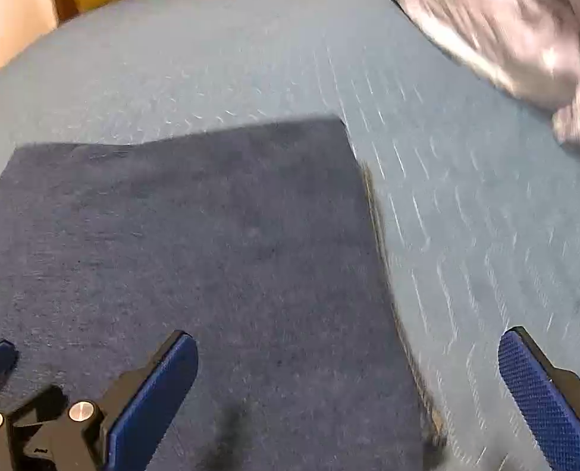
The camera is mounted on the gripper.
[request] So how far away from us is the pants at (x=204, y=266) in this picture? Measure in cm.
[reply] 18.6 cm, roughly.
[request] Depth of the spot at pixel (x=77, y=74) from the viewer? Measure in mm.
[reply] That's 558 mm.
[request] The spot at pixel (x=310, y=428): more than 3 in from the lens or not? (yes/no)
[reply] yes
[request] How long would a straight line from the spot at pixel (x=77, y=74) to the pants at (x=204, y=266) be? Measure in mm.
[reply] Somewhere around 606 mm.
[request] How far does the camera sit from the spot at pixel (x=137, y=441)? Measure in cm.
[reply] That's 7.2 cm.
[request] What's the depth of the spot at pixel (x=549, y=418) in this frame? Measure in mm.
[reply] It's 65 mm away.
